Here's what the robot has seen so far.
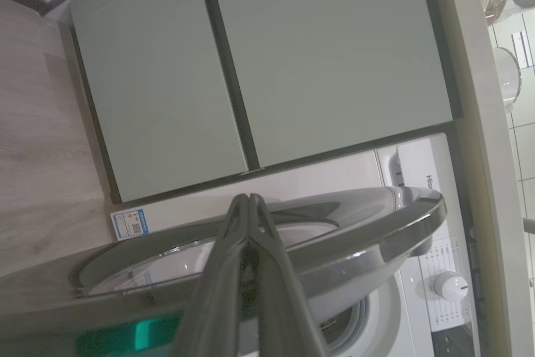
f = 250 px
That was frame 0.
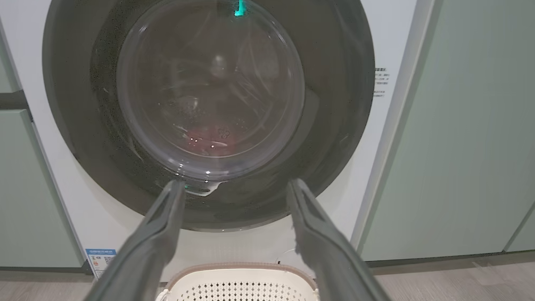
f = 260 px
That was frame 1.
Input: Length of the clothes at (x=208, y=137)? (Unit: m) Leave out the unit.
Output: 0.094
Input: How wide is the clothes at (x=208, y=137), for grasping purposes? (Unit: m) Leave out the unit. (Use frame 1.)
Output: 0.058
